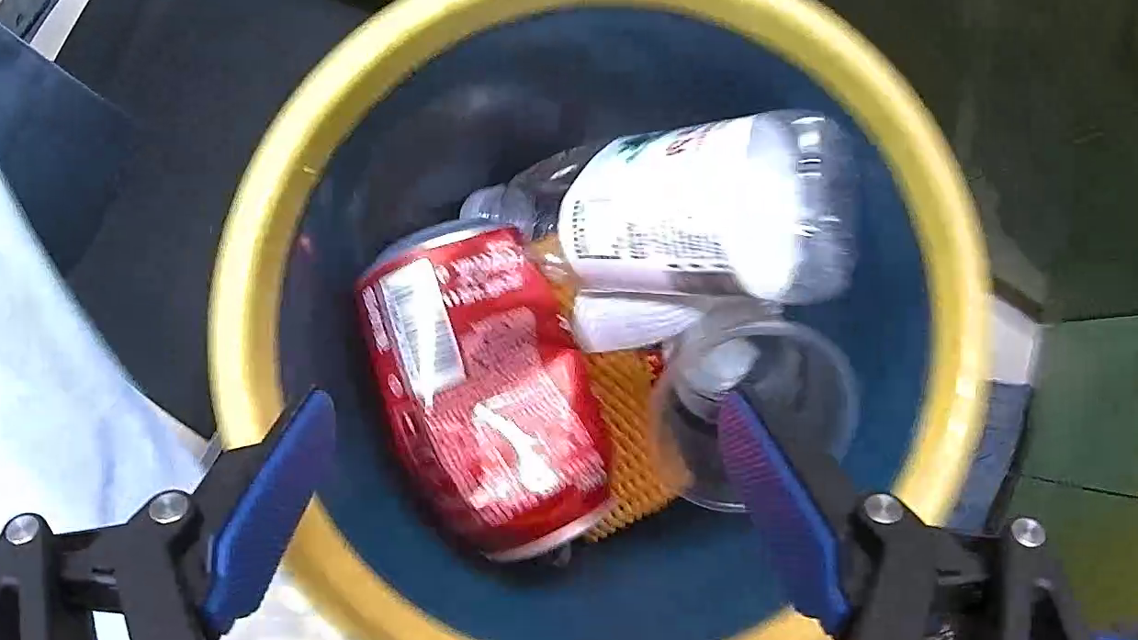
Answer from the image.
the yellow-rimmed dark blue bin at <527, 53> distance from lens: 19.3 centimetres.
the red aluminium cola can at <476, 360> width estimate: 7.0 centimetres.
